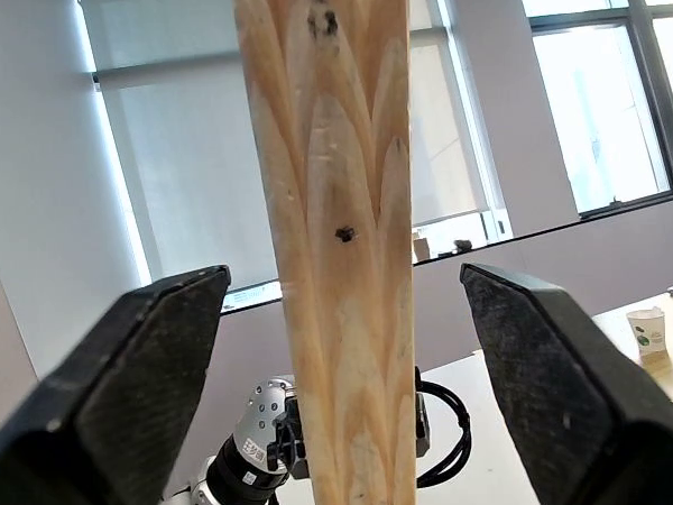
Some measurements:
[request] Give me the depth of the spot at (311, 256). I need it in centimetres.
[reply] Roughly 8.2cm.
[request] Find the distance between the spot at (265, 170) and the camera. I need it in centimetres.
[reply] Roughly 8.0cm.
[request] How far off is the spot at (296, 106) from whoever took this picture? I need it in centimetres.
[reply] Roughly 7.7cm.
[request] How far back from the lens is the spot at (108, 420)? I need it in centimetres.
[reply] Roughly 5.5cm.
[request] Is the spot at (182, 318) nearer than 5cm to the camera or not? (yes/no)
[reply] No.
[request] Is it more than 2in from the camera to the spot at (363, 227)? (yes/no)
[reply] Yes.
